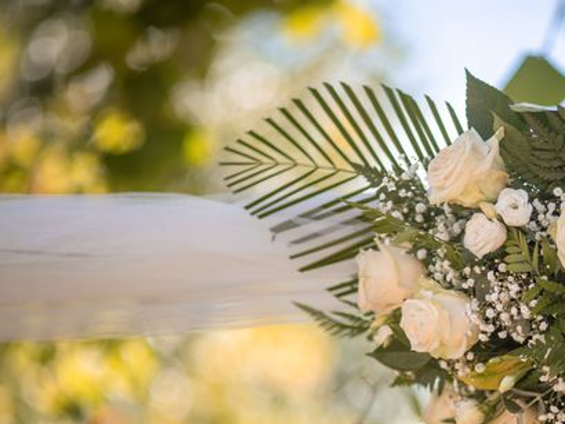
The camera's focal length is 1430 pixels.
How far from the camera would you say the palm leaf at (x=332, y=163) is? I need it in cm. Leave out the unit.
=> 109.3
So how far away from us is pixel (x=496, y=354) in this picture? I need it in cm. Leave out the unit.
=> 97.8
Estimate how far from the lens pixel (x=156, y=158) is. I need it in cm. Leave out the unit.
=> 117.1
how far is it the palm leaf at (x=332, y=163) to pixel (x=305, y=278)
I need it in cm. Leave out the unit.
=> 9.9
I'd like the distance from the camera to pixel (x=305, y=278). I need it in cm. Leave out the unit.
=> 113.6
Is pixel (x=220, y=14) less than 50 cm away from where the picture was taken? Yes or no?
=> no
